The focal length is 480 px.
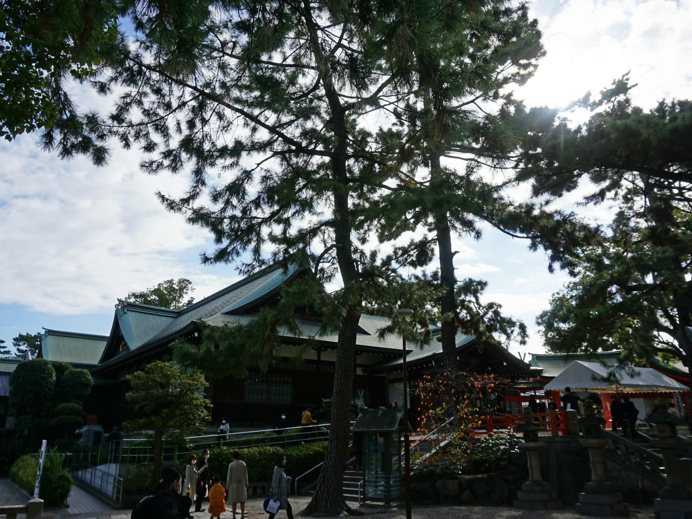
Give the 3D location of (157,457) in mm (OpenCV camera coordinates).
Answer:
(-4643, 4873, 11957)

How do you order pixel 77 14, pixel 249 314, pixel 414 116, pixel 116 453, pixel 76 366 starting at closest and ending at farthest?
pixel 77 14 < pixel 414 116 < pixel 116 453 < pixel 249 314 < pixel 76 366

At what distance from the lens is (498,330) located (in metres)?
15.7

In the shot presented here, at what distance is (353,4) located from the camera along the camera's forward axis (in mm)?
5094

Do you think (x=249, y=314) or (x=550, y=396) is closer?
(x=249, y=314)

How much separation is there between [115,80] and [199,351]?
5.37 m

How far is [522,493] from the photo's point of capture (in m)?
10.7

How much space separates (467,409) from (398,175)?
6.67m

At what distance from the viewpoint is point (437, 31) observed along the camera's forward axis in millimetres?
5186

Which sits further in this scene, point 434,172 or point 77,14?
point 434,172

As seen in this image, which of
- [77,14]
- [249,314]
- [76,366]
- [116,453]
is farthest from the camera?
[76,366]

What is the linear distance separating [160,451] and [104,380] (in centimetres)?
1134

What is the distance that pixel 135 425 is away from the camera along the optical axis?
11859 mm

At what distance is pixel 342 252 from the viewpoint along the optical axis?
401 inches

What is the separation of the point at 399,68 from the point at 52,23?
3.65m

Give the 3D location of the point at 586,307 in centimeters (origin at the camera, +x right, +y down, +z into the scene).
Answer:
(530, 106, 1065)

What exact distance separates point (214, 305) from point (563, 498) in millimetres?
17379

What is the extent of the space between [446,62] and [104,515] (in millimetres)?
11788

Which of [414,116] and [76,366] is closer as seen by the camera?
[414,116]

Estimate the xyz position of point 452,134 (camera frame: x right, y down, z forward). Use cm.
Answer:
(125, -146, 564)

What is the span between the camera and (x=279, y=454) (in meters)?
14.2

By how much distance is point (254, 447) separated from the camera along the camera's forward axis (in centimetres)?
1421

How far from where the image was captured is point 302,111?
1111 centimetres
